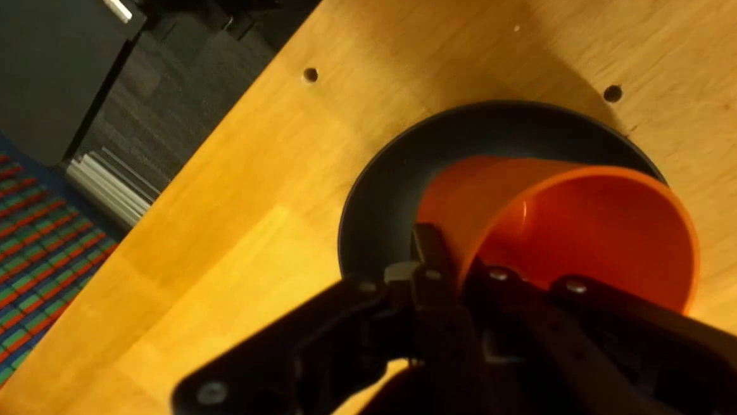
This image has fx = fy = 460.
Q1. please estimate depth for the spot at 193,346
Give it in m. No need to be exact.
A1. 0.42 meters

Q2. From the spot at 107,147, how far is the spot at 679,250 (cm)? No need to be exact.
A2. 143 centimeters

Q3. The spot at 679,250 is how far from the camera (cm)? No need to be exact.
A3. 16 centimeters

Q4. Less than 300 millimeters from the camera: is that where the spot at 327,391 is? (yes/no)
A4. yes

